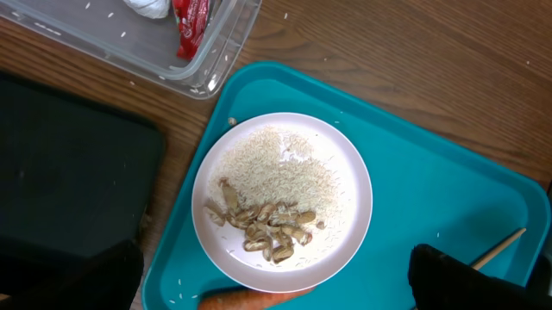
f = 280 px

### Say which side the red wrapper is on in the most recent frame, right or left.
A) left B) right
A) left

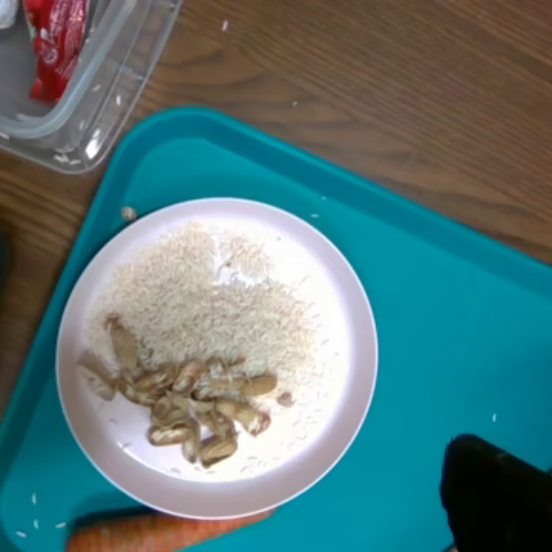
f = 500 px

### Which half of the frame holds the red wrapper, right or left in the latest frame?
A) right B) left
B) left

